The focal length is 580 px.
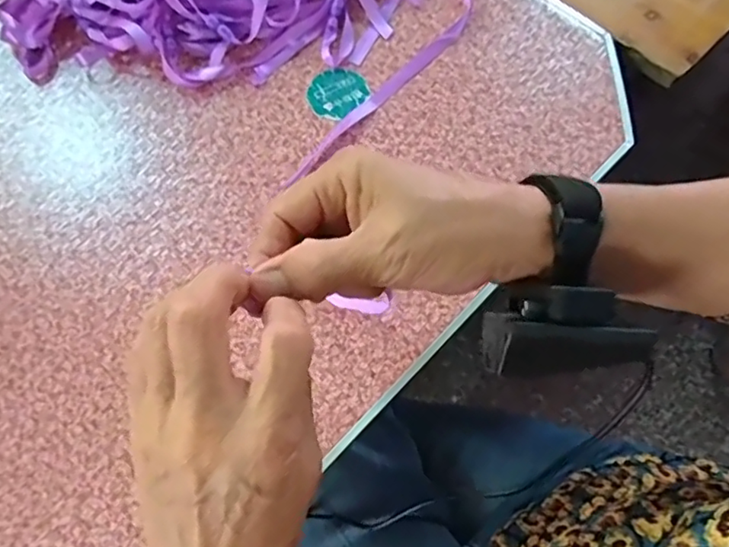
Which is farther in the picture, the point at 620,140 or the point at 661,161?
the point at 661,161

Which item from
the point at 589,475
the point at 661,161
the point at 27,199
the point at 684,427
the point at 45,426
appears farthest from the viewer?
the point at 661,161

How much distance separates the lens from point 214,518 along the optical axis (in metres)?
0.214

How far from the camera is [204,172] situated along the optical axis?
0.409 metres

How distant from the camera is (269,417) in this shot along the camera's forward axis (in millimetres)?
211

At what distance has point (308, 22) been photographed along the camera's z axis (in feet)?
1.464

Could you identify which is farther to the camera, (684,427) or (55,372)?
(684,427)

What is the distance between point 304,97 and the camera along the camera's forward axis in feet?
1.421

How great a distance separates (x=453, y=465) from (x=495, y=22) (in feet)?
1.231

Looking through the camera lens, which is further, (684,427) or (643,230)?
(684,427)

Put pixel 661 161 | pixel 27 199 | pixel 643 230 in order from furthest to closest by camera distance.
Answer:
pixel 661 161
pixel 27 199
pixel 643 230

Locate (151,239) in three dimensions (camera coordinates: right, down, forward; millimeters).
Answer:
(-146, -23, 390)

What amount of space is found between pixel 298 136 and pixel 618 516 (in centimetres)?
32.3

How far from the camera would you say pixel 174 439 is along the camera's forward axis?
21.4 cm

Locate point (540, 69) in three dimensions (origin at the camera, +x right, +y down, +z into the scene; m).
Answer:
(0.131, -0.153, 0.440)

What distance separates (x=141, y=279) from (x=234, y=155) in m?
0.111

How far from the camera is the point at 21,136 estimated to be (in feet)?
1.375

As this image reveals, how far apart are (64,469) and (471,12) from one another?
1.423ft

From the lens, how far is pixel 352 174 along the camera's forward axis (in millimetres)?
252

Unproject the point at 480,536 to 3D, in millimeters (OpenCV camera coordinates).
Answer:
(96, 219, 486)

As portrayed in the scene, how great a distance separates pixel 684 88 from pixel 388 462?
1.183 metres

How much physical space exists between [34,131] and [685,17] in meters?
0.500

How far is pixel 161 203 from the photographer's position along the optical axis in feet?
1.308
